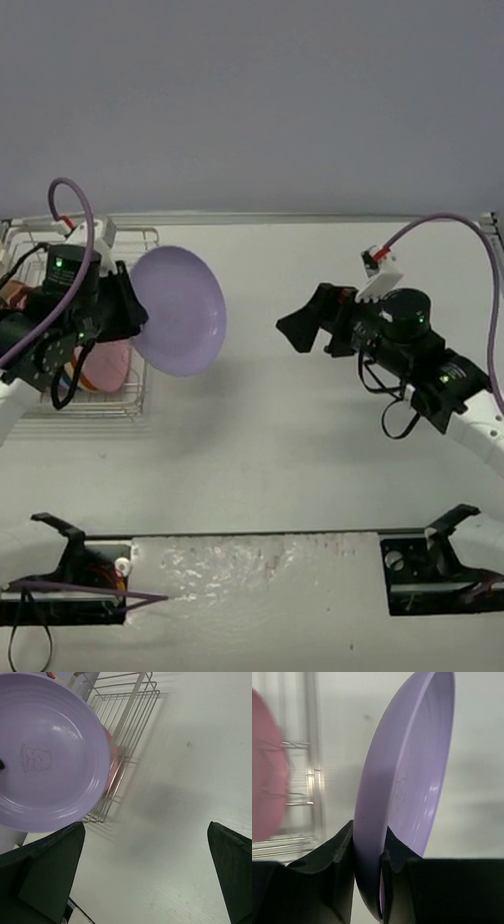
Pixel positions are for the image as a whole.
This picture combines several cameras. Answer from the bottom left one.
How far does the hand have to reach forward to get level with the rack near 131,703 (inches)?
14.1
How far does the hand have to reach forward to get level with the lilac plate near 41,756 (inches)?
5.3
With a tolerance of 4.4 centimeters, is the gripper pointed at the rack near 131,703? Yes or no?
no
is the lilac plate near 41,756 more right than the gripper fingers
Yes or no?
no
